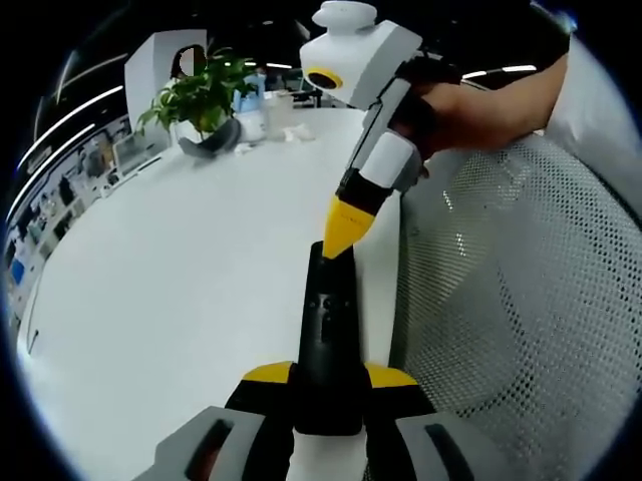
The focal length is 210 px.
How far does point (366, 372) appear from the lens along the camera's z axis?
3.71 inches

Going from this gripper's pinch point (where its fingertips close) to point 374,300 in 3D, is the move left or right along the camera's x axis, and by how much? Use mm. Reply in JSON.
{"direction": "right", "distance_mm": 35}

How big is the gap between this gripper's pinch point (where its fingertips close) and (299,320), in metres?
0.033

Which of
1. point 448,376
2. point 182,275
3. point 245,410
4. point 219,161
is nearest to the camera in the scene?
point 245,410

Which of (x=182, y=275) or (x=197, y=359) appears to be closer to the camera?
(x=197, y=359)

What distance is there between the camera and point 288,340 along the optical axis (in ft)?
0.451

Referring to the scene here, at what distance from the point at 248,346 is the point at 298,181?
24.6 centimetres

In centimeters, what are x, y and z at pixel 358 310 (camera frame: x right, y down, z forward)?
(2.0, 3.9, 15.4)

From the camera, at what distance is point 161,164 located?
51.7 centimetres

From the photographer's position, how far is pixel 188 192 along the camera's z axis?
308mm

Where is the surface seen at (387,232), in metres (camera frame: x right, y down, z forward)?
(0.058, -0.027, 0.218)

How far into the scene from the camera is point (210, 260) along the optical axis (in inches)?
7.52

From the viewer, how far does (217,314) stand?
0.489 ft

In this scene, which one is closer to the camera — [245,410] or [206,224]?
[245,410]

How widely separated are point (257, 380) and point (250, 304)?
0.082m

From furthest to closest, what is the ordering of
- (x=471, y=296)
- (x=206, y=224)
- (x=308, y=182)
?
(x=308, y=182) > (x=206, y=224) > (x=471, y=296)

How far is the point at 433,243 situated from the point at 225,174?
0.371 m

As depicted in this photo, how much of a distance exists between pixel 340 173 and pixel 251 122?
0.353 meters

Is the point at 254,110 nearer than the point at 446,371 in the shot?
No

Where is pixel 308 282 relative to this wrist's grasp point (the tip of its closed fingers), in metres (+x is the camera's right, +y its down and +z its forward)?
(-0.015, -0.033, 0.033)

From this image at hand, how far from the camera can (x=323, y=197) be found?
0.268 meters

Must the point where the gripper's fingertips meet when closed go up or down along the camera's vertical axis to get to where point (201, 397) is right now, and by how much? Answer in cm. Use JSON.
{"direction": "down", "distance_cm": 4.4}

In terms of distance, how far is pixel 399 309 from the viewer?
176 millimetres

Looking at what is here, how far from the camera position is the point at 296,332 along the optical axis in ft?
0.465

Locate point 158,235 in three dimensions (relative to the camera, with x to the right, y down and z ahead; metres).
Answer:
(-0.244, -0.032, 0.223)

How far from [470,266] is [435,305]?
1.69 inches

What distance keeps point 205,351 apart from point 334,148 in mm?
442
